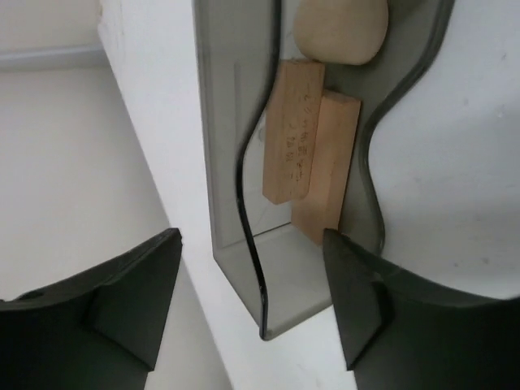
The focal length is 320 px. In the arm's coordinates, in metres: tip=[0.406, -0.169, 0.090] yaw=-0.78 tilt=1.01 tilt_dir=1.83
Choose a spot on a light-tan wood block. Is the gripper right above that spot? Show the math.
Light-tan wood block: pixel (293, 107)
Going straight down, the gripper lands at: (331, 202)
Gap right in the picture ≈ -0.014 m
Gap up in the picture ≈ 0.052 m
Picture right, in the arm's axes = (cos(yaw), sin(yaw)) = (cos(-0.78), sin(-0.78)) = (0.711, -0.703)
Picture up, in the arm's axes = (-sin(yaw), cos(yaw)) = (0.703, 0.711)
Move = gap right · picture right + gap up · picture up = -0.014 · (0.711, -0.703) + 0.052 · (0.703, 0.711) = (0.027, 0.047) m
New position = tip + move = (0.406, -0.169) + (0.027, 0.047) = (0.433, -0.122) m
Distance to move = √(0.027² + 0.047²) = 0.054 m
Lined up (within 0.02 m)? 0.054 ≥ 0.02, so no
